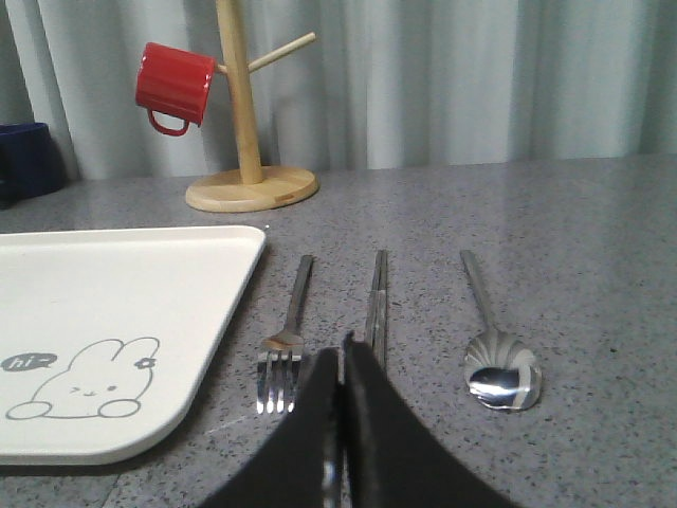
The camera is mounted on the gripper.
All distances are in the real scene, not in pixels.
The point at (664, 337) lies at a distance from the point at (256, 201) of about 37.2 centimetres.
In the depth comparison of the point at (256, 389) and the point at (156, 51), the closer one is the point at (256, 389).
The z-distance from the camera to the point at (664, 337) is 29.1 centimetres.
